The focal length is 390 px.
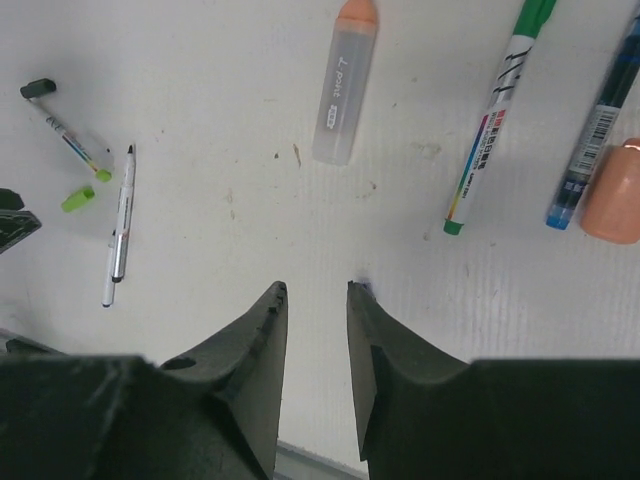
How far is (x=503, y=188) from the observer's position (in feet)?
0.662

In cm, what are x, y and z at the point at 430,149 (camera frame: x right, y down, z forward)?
(6.0, -5.1, 21.5)

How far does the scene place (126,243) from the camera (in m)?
0.361

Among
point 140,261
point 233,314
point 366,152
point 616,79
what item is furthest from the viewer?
point 140,261

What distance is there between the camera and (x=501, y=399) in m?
0.032

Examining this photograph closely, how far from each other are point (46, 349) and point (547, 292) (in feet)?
1.858

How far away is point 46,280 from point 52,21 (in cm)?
27.8

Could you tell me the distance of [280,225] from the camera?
0.901 ft

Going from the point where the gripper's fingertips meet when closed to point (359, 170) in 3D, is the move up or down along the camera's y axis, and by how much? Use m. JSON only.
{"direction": "up", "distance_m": 0.062}

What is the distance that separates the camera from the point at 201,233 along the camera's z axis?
314 mm

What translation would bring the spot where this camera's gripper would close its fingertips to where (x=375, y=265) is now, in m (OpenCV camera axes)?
(0.036, -0.003, 0.097)

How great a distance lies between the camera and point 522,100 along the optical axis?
18.9 centimetres

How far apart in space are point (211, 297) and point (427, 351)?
26.9 cm

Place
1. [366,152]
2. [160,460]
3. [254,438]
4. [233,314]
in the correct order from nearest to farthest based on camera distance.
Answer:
1. [160,460]
2. [254,438]
3. [366,152]
4. [233,314]

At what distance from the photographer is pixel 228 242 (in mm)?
302

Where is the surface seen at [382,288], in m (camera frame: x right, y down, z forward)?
(0.039, 0.029, 0.248)

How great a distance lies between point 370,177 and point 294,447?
23.0 cm

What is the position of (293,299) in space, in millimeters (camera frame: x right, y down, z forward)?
(-20, 41, 284)

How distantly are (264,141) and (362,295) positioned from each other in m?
0.172

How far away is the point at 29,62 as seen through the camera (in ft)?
1.222

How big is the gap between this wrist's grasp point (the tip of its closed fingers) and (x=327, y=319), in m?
0.129

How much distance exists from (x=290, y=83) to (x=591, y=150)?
16.9 cm

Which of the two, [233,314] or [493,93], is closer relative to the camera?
[493,93]

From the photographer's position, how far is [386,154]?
0.227 metres

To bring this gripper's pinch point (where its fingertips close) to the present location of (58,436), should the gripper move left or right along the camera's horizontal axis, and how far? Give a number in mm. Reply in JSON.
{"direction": "left", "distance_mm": 19}

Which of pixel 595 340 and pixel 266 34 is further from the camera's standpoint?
pixel 266 34
